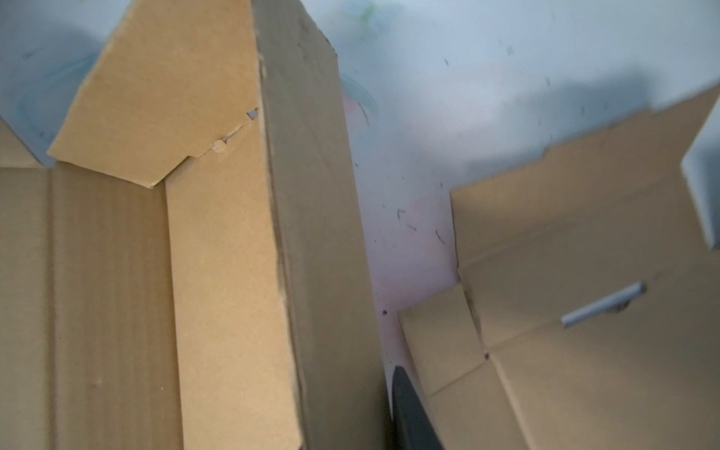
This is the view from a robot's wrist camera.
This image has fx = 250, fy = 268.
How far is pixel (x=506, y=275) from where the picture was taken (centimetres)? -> Its depth is about 16.4 centimetres.
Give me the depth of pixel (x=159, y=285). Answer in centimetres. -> Roughly 16.6 centimetres.
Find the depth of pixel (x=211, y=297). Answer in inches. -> 5.9 inches or so.
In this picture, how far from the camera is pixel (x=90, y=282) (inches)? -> 5.7 inches or so.
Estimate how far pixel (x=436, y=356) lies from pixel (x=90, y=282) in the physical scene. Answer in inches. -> 8.2 inches
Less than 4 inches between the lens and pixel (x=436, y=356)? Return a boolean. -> false
